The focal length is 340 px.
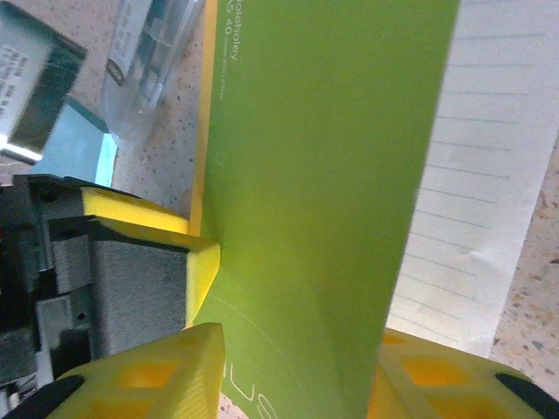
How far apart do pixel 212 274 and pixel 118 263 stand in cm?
4.5

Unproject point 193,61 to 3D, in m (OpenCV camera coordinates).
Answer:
(-0.046, -0.080, 0.180)

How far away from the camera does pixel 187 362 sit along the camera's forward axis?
0.226 ft

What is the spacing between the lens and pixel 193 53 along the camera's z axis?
18.0cm

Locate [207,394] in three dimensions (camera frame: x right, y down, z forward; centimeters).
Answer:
(-1.7, 4.2, 7.7)

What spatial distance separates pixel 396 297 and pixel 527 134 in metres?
0.070

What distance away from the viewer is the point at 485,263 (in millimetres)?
112

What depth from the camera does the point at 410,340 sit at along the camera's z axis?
7.7 cm

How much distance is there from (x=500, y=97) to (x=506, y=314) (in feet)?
0.228

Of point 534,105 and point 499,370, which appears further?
point 534,105

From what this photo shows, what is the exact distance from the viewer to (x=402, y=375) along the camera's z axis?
6.3cm

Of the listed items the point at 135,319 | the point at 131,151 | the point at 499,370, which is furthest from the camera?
the point at 131,151

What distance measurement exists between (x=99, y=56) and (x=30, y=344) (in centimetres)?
20.3

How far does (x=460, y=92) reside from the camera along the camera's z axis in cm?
11.1

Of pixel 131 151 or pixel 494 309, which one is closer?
pixel 494 309

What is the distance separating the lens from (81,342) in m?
0.123

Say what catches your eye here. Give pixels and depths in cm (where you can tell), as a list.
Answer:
- lifted green cover (324, 157)
- white lined page (489, 175): 10.9 cm

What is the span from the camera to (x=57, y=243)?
11.0 cm
